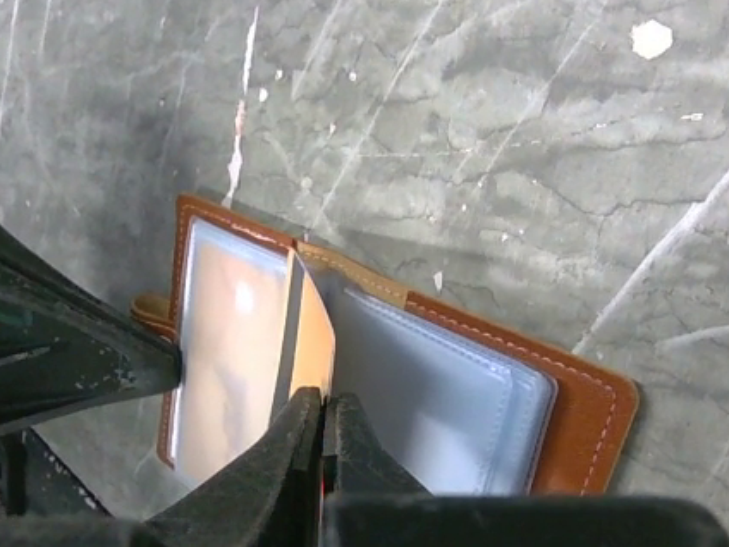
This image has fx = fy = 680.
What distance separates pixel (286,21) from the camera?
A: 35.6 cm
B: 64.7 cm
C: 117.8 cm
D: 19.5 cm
D
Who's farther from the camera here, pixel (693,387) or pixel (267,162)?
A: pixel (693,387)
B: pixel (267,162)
B
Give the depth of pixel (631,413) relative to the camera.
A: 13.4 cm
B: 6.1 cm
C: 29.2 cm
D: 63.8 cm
A
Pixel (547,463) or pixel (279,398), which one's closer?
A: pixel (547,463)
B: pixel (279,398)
A
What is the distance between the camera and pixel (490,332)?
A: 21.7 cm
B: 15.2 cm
B
